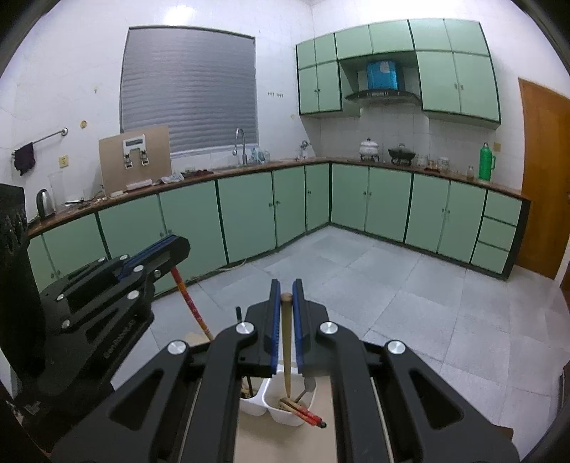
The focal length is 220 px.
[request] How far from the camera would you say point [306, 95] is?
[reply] 2.29 metres
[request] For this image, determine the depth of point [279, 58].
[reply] 2.02 metres
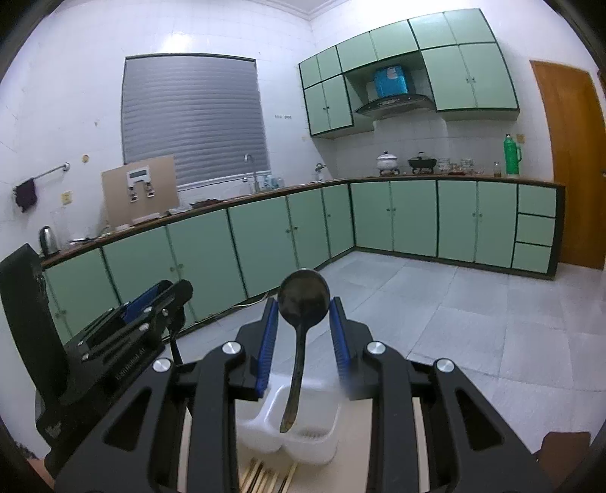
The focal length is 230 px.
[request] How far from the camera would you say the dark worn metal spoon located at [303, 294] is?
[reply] 0.13 metres
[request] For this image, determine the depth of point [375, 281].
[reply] 1.76 metres
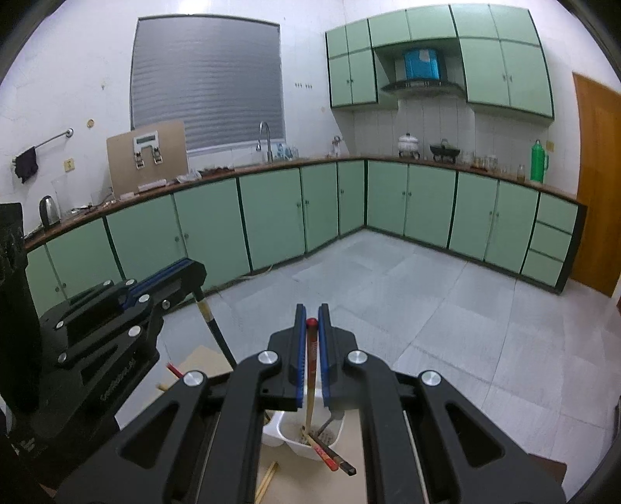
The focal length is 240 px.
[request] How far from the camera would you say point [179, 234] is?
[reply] 1.26 metres
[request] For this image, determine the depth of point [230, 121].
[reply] 1.71 metres
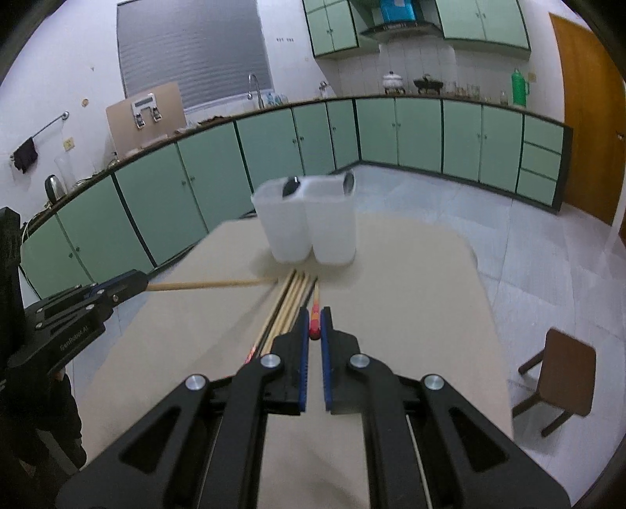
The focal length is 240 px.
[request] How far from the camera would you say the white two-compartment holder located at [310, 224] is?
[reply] 0.35 metres
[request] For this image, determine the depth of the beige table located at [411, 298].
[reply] 0.30 metres
